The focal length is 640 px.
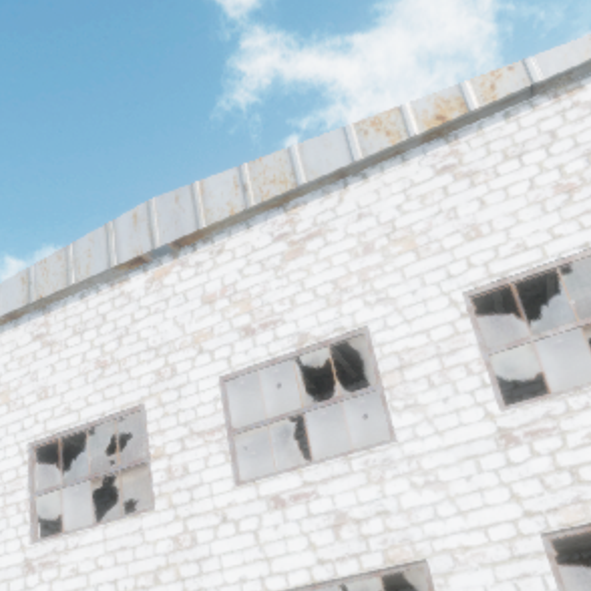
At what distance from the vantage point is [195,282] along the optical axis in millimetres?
12951

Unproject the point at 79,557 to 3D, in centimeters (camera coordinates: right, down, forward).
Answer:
(-402, 487, 1108)

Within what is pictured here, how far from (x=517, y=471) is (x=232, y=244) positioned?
6.87m

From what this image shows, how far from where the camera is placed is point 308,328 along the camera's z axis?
37.8ft

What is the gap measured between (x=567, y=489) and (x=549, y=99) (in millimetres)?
6634

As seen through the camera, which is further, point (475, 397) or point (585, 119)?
point (585, 119)

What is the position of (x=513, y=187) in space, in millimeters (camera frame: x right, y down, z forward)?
(3571, -1655, 11341)

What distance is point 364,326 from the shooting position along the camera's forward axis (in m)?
11.2

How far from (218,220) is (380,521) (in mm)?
6664

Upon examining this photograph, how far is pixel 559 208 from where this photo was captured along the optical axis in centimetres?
1087

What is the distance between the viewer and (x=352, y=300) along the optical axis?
37.6ft

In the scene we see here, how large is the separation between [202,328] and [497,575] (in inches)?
269

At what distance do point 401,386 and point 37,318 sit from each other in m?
8.42

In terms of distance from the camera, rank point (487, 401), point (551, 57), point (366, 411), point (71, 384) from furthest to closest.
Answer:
point (366, 411)
point (71, 384)
point (551, 57)
point (487, 401)

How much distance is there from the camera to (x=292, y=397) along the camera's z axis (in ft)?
71.5

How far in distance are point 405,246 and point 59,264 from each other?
754cm

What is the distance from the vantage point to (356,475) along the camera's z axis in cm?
998

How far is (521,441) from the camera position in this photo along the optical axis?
30.7ft

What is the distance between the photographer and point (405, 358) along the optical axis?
34.8 feet

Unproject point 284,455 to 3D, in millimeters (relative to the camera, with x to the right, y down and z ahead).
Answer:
(-386, 5329, 20596)

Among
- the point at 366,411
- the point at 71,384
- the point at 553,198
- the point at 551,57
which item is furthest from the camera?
the point at 366,411

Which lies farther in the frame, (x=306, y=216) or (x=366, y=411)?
(x=366, y=411)

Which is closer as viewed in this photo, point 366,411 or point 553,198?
point 553,198
